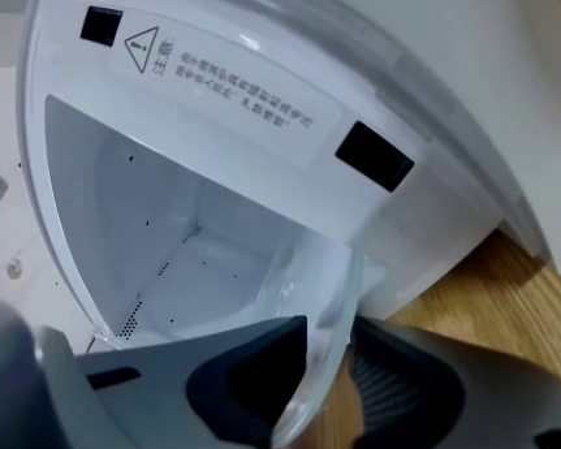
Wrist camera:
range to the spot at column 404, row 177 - 5.0 cm.
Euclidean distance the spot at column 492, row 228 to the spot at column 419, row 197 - 4.4 cm.
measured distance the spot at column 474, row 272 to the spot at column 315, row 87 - 11.2 cm.
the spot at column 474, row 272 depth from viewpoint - 6.9 cm.
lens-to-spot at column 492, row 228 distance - 5.2 cm.
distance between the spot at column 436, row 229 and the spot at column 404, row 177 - 2.8 cm.
